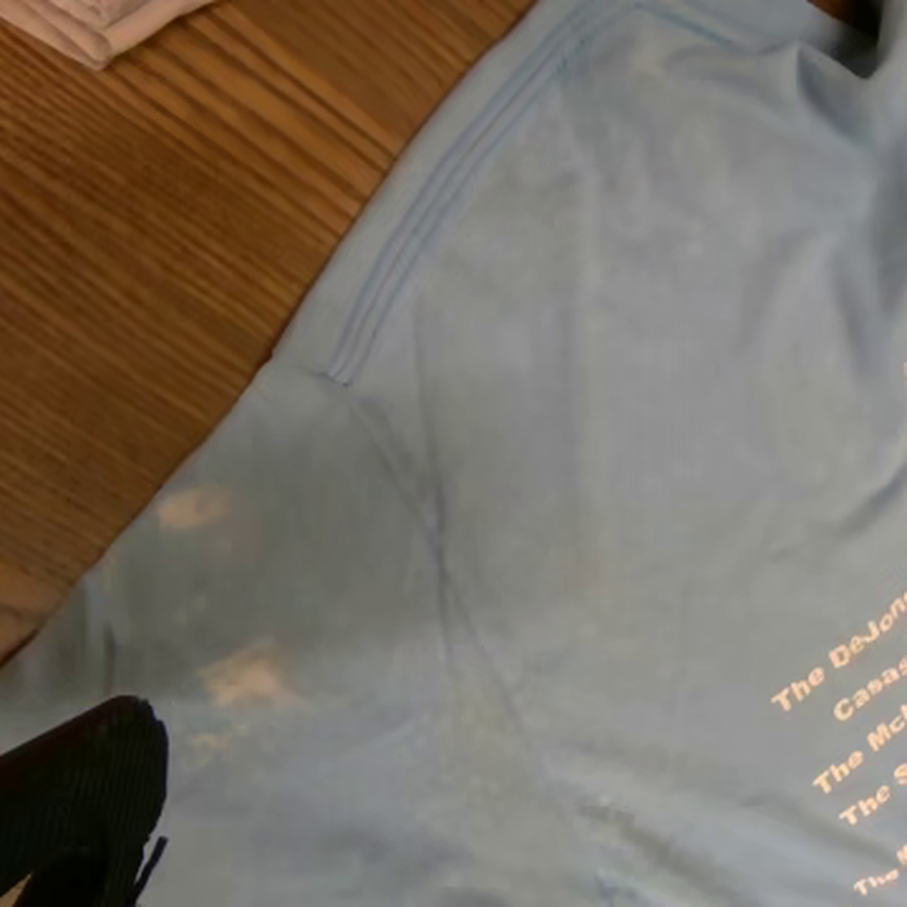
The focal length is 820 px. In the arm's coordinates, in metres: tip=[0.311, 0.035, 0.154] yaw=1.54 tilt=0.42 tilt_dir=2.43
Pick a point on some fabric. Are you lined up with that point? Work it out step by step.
Fabric: at (787, 437)
Spot straight below the gripper: (411, 500)
Offset right in the picture ≈ 0.125 m
Offset up in the picture ≈ 0.016 m
Picture right, in the arm's axes = (cos(yaw), sin(yaw)) = (cos(1.54), sin(1.54)) = (0.031, 1.000)
Picture up, in the arm's axes = (-sin(yaw), cos(yaw)) = (-1.000, 0.031)
Move = offset right × picture right + offset up × picture up = 0.125 × (0.031, 1.000) + 0.016 × (-1.000, 0.031) = (-0.012, 0.125) m
Goal = tip + move = (0.311, 0.035) + (-0.012, 0.125) = (0.299, 0.160) m
Length of the move = √((-0.012)² + 0.125²) = 0.126 m
Lined up (within 0.02 m)? 0.126 ≥ 0.02, so no
